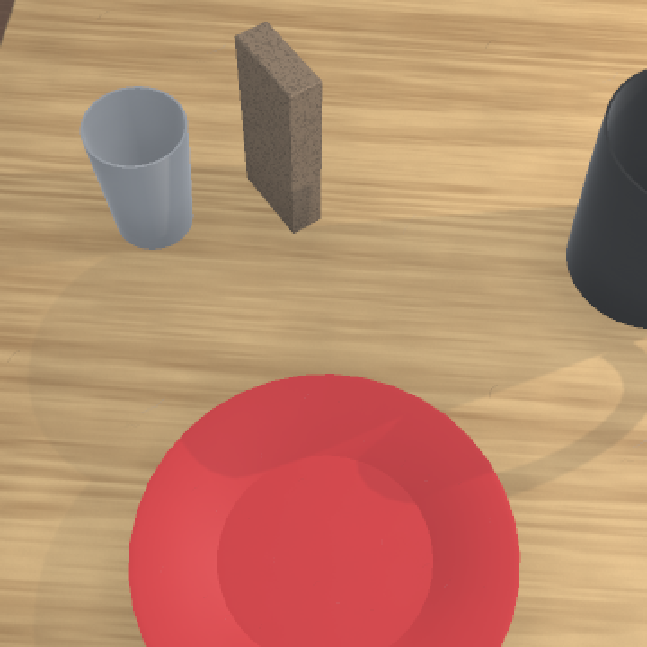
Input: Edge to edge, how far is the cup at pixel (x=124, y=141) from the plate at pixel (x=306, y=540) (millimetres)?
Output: 107
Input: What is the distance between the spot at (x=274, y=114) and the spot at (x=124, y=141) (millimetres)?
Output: 94
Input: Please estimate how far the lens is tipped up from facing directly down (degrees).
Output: 30
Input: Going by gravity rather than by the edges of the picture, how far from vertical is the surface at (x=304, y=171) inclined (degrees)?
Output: 0
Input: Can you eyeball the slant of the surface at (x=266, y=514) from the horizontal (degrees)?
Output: 0
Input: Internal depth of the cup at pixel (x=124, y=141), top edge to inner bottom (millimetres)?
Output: 69
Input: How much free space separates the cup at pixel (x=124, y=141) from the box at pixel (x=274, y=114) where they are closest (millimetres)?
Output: 32
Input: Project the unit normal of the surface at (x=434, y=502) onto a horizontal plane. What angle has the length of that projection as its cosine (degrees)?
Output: 66
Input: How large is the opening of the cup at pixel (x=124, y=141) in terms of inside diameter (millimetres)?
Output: 50
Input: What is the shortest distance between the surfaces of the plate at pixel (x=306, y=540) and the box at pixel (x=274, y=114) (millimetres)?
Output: 98
